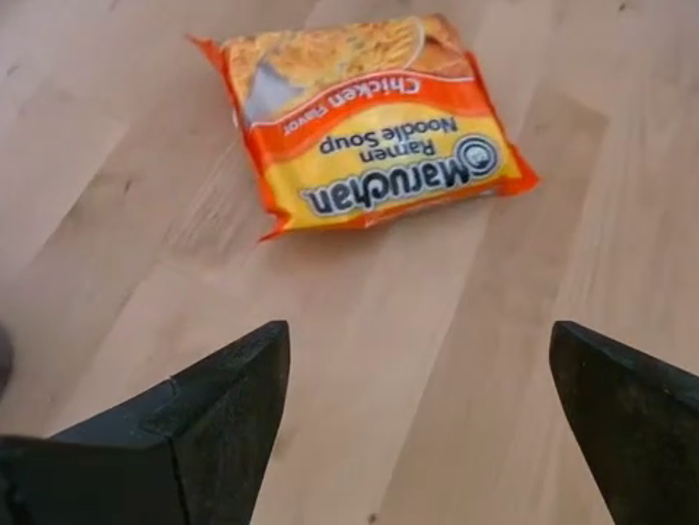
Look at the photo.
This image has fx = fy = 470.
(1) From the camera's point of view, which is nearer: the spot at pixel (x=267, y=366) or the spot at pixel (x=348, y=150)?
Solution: spot at pixel (x=267, y=366)
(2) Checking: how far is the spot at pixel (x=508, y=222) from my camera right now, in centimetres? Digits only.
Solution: 24.9
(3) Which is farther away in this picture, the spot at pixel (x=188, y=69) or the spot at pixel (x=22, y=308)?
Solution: spot at pixel (x=188, y=69)
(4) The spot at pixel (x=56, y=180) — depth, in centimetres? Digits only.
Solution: 23.4
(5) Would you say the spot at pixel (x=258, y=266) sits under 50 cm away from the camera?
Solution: yes
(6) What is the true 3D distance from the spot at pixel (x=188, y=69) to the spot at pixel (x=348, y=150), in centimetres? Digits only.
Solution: 11.1
